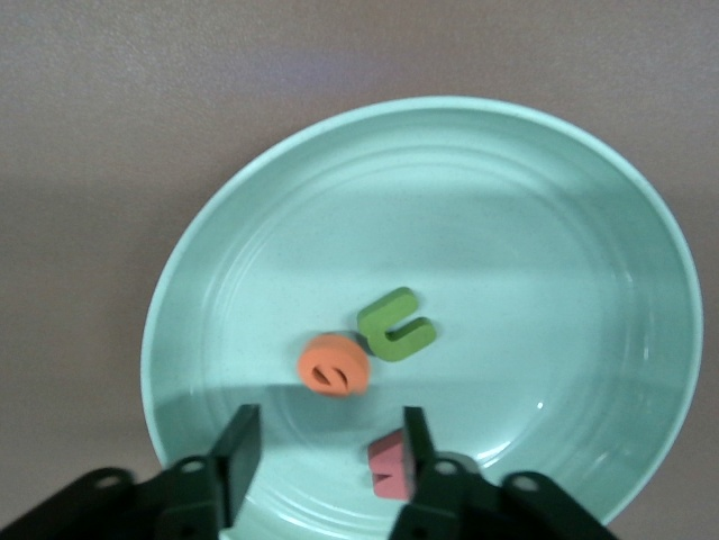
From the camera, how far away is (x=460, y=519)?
0.10 meters

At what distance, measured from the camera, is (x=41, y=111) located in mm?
145

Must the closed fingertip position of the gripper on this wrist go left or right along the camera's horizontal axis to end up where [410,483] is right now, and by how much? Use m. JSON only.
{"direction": "right", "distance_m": 0.025}

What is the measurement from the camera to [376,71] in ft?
0.48

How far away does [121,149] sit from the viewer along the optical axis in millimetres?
150

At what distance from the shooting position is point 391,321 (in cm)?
16.4

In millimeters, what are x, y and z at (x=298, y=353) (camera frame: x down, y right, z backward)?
(32, -25, -169)

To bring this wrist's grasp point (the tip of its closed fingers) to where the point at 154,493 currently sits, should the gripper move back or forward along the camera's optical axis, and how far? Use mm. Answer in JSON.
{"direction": "back", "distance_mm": 53}

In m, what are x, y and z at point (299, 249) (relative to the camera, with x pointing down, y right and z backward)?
(-0.008, -0.023, -0.156)

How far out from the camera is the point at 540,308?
17.2cm

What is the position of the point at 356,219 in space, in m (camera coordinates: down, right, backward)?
(-0.018, -0.002, -0.155)

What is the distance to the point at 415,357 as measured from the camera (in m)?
0.17

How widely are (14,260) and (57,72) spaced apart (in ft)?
0.23

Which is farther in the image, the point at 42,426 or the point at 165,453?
the point at 42,426

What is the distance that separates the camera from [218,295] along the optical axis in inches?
6.04

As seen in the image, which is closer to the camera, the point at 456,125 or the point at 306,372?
the point at 456,125

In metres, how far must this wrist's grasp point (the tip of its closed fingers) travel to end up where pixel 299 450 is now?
0.03

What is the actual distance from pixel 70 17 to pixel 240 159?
0.220 feet

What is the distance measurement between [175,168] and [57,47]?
50 mm

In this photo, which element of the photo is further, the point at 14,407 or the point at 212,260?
the point at 14,407

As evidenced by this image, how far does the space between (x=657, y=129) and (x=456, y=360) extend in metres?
0.12

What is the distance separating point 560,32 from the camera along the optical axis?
14.7cm

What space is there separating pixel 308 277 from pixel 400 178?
1.92 inches

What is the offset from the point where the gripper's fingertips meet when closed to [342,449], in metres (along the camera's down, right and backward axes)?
(0.016, 0.002, -0.020)

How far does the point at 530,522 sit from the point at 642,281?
10.6 centimetres
